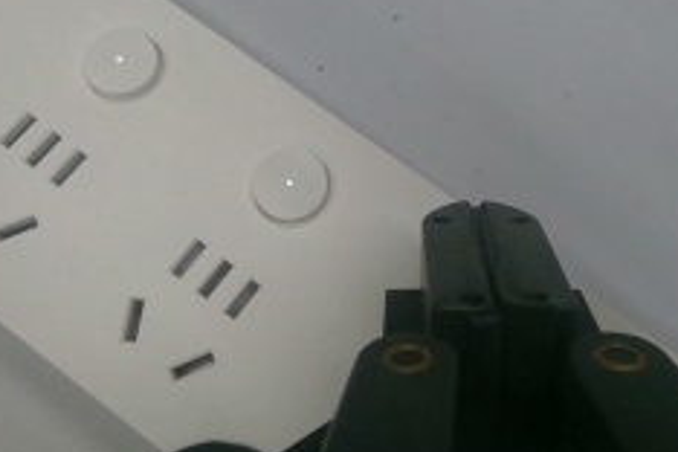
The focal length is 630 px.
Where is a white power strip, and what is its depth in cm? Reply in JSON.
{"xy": [120, 183], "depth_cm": 11.5}
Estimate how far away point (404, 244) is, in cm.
11.6
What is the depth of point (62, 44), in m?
0.121
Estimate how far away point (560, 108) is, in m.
0.159
